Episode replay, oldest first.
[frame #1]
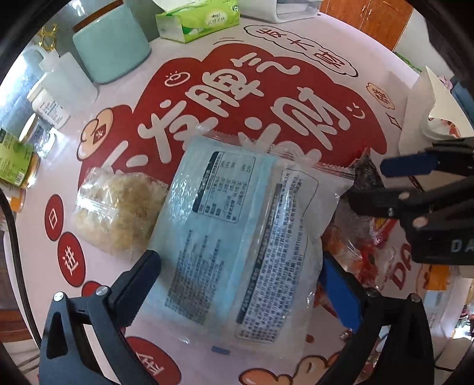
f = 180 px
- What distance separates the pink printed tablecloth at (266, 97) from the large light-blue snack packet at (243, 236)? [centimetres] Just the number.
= 14.7
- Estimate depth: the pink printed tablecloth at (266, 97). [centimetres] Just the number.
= 16.7
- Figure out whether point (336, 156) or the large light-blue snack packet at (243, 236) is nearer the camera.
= large light-blue snack packet at (243, 236)
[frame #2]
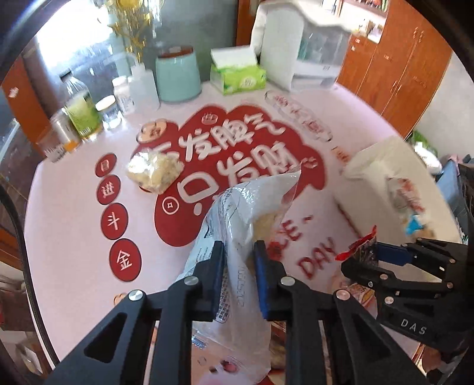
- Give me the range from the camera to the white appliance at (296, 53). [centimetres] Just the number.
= 32.2
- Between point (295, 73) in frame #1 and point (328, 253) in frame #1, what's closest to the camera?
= point (328, 253) in frame #1
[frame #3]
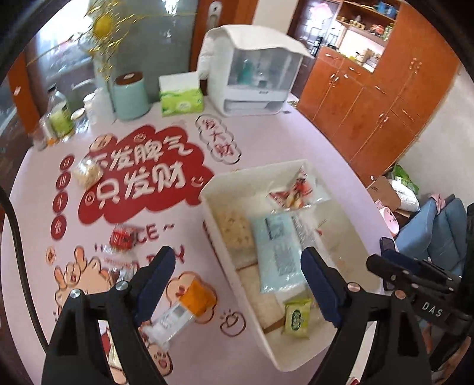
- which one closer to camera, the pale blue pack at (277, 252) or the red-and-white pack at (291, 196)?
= pale blue pack
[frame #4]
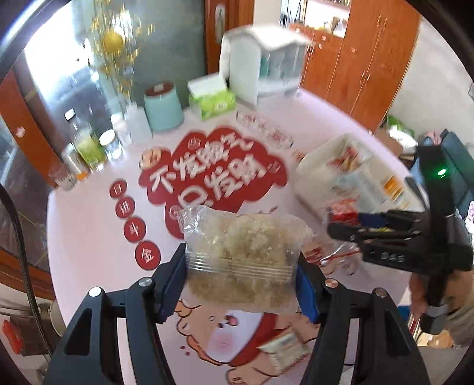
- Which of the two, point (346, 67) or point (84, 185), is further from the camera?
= point (346, 67)
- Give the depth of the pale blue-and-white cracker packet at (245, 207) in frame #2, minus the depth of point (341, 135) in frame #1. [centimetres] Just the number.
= -2.2
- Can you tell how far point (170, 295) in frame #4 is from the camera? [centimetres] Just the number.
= 7.6
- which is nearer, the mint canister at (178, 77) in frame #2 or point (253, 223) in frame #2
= point (253, 223) in frame #2
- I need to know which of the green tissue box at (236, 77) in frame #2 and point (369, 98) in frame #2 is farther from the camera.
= point (369, 98) in frame #2
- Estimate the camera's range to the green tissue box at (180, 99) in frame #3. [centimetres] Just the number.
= 46.2
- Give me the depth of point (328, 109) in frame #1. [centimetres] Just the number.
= 16.3
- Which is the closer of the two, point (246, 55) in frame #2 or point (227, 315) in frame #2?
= point (227, 315) in frame #2
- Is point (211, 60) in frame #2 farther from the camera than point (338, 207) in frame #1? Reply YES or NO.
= YES.
